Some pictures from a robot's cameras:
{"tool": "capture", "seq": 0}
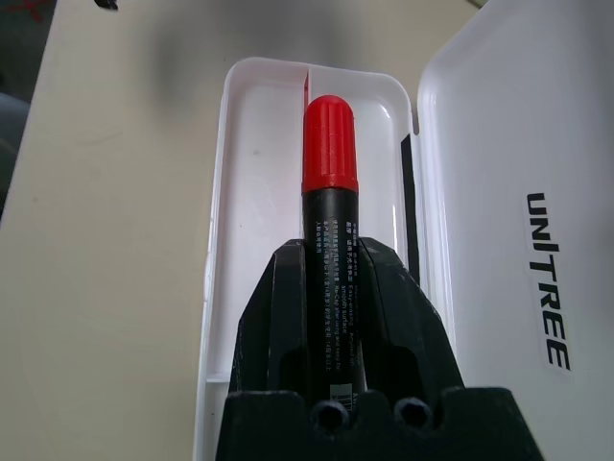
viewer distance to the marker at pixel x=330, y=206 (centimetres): 11
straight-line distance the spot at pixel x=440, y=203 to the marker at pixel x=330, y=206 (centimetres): 6
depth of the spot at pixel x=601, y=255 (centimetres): 10
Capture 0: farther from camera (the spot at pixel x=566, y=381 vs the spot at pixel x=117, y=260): spot at pixel x=117, y=260
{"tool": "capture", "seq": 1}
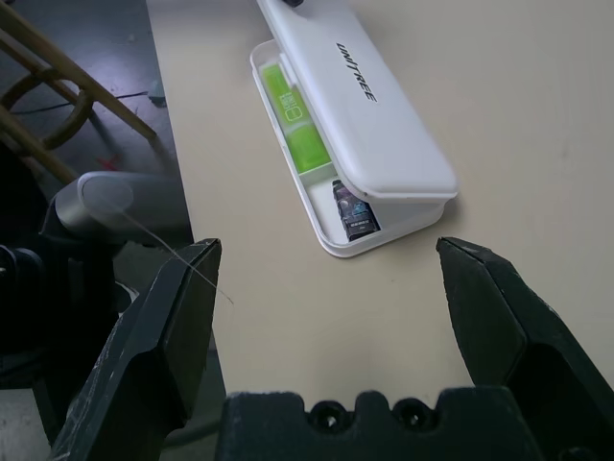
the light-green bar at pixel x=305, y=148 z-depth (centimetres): 27
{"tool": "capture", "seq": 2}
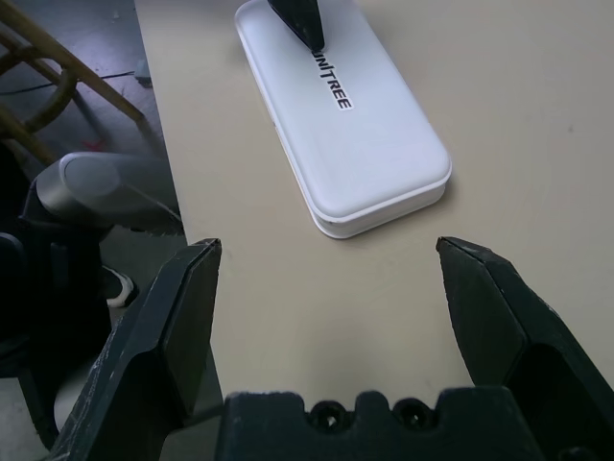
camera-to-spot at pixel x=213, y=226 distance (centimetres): 25
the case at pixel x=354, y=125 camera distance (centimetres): 23
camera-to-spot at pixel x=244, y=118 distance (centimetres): 28
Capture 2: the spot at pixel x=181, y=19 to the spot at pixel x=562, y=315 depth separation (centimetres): 13
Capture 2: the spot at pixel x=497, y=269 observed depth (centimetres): 9
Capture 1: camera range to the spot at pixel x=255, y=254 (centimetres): 26
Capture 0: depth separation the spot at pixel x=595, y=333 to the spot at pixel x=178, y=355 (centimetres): 5
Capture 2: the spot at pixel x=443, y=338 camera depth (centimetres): 21
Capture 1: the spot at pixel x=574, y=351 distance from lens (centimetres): 7
